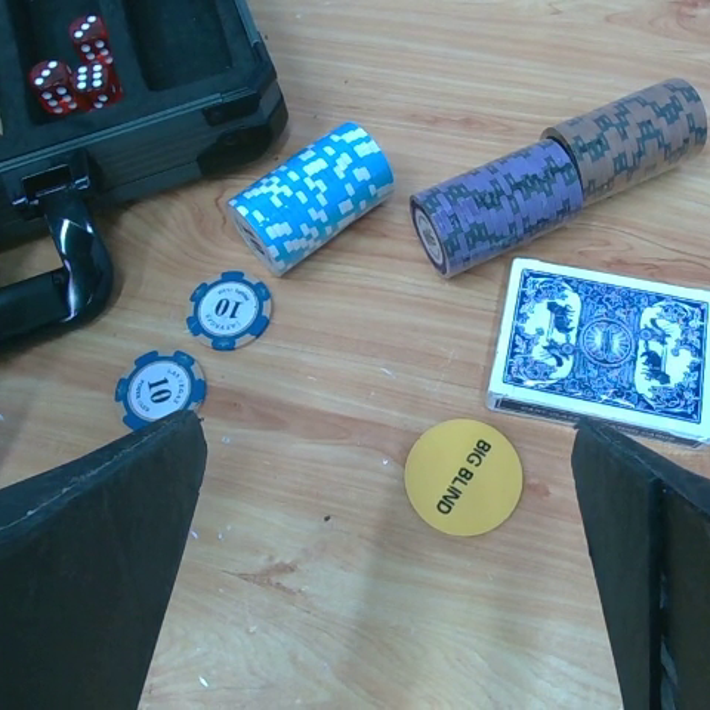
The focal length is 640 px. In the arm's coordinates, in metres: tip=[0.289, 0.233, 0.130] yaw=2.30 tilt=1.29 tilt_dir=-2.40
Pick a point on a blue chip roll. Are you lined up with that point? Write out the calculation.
Blue chip roll: at (298, 207)
Spot straight below the gripper: (411, 514)
Offset right in the picture ~ -0.046 m
Offset up in the picture ~ 0.123 m
Picture right, in the arm's axes = (cos(yaw), sin(yaw)) = (cos(2.30), sin(2.30)) = (-0.666, 0.746)
Picture up, in the arm's axes = (-sin(yaw), cos(yaw)) = (-0.746, -0.666)
Move = offset right * picture right + offset up * picture up = -0.046 * (-0.666, 0.746) + 0.123 * (-0.746, -0.666) = (-0.061, -0.116) m
Goal = tip + move = (0.289, 0.233) + (-0.061, -0.116) = (0.228, 0.117) m
Length of the move = sqrt((-0.061)**2 + (-0.116)**2) = 0.131 m
Lined up (within 0.02 m)? 0.131 >= 0.02, so no
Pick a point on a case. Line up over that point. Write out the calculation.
Case: at (197, 122)
Spot straight below the gripper: (411, 514)
Offset right in the picture ~ -0.093 m
Offset up in the picture ~ 0.165 m
Picture right, in the arm's axes = (cos(yaw), sin(yaw)) = (cos(2.30), sin(2.30)) = (-0.666, 0.746)
Picture up, in the arm's axes = (-sin(yaw), cos(yaw)) = (-0.746, -0.666)
Move = offset right * picture right + offset up * picture up = -0.093 * (-0.666, 0.746) + 0.165 * (-0.746, -0.666) = (-0.061, -0.179) m
Goal = tip + move = (0.289, 0.233) + (-0.061, -0.179) = (0.228, 0.054) m
Length of the move = sqrt((-0.061)**2 + (-0.179)**2) = 0.189 m
Lined up to begin with (within 0.02 m)? 0.189 >= 0.02, so no
